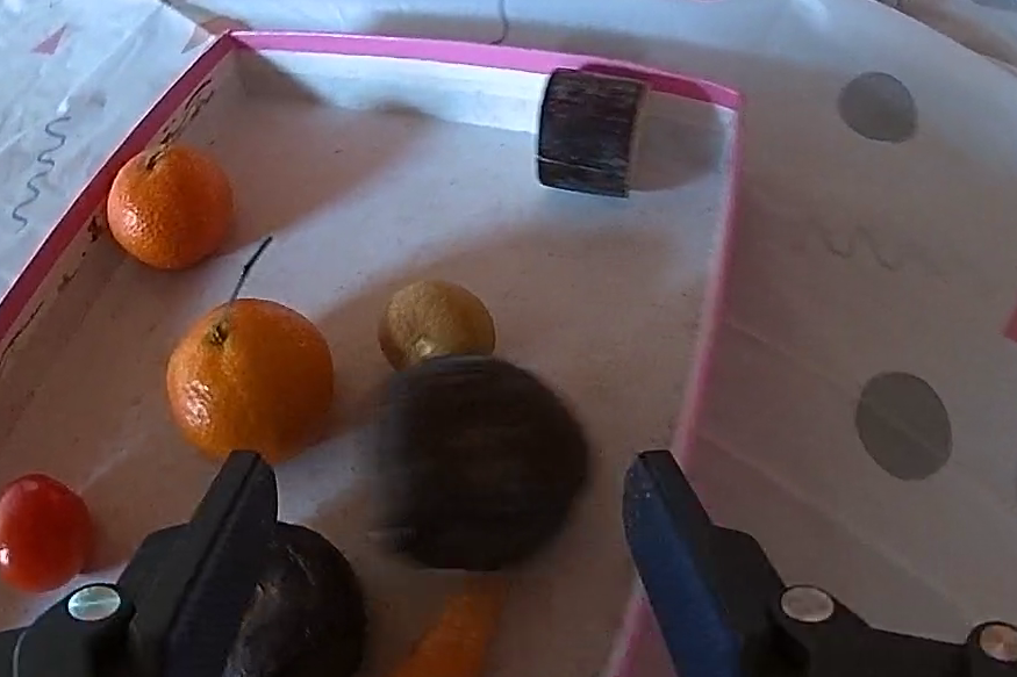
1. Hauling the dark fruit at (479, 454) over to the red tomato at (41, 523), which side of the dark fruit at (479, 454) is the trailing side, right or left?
right
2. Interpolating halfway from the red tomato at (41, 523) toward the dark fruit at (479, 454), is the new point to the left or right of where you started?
right
